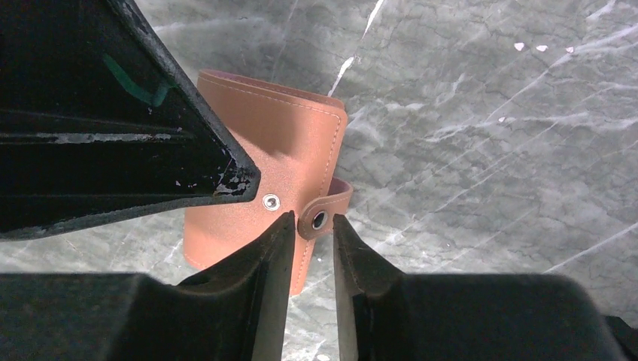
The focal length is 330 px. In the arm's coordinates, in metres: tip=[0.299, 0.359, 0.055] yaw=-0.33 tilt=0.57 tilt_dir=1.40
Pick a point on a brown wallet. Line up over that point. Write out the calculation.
Brown wallet: at (284, 122)
Going straight down, the gripper lands at: (313, 217)
Error right in the picture ≈ -0.014 m
Error up in the picture ≈ 0.043 m
Picture right, in the arm's axes = (cos(yaw), sin(yaw)) = (cos(-0.33), sin(-0.33)) = (0.946, -0.324)
Picture up, in the arm's axes = (-sin(yaw), cos(yaw)) = (0.324, 0.946)
Move = error right · picture right + error up · picture up = -0.014 · (0.946, -0.324) + 0.043 · (0.324, 0.946) = (0.001, 0.045) m
Goal = tip + move = (0.299, 0.359) + (0.001, 0.045) = (0.300, 0.404) m
Length of the move = √(0.001² + 0.045²) = 0.045 m
Lined up already (within 0.02 m)? 0.045 ≥ 0.02, so no
